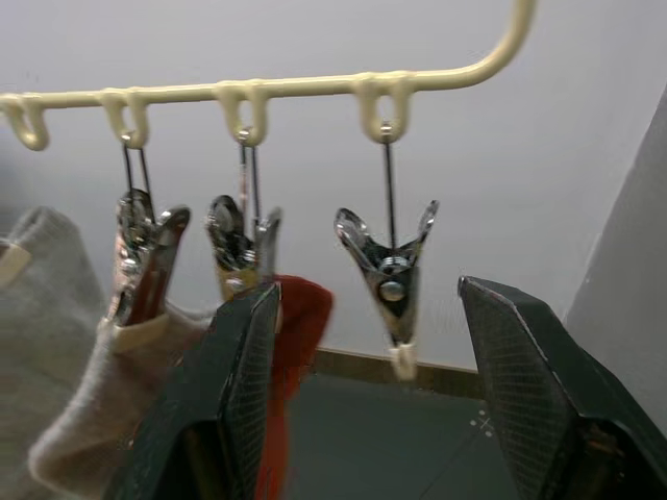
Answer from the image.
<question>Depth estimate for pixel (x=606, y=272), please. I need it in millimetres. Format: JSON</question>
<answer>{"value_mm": 734}</answer>
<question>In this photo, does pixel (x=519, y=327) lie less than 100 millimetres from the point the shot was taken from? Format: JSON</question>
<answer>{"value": true}</answer>
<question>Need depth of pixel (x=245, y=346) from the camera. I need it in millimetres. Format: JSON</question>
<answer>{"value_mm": 74}</answer>
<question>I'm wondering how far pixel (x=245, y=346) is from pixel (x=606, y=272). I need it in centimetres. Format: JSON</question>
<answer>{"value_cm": 83.7}</answer>
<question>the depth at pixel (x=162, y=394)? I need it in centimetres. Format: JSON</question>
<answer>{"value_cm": 6.6}</answer>
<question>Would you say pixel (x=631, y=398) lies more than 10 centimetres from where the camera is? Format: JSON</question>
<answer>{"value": false}</answer>
